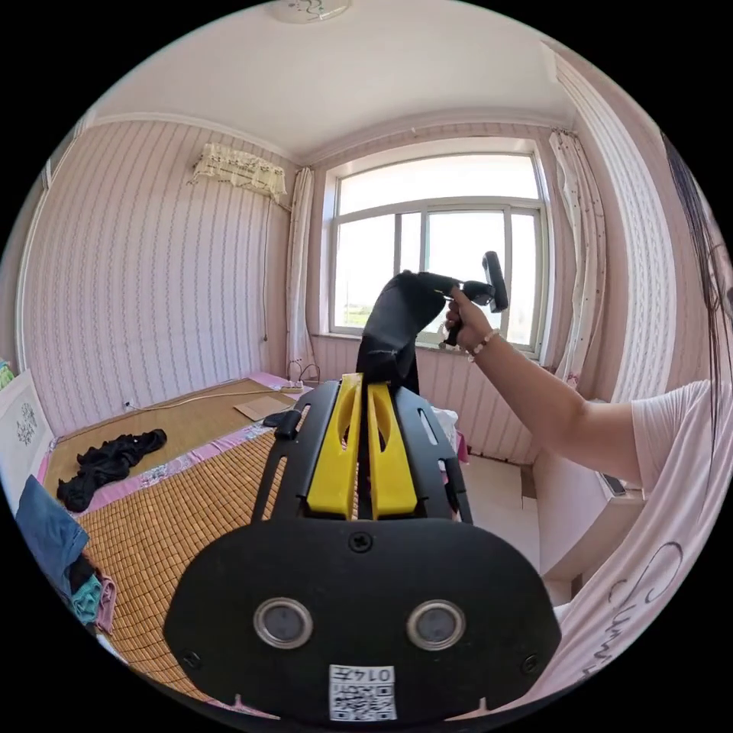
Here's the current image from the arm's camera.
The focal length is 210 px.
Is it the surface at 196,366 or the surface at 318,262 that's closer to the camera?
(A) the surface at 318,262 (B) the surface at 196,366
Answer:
(B) the surface at 196,366
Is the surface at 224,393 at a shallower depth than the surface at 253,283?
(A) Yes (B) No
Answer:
(A) Yes
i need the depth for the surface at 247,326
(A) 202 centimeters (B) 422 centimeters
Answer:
(A) 202 centimeters
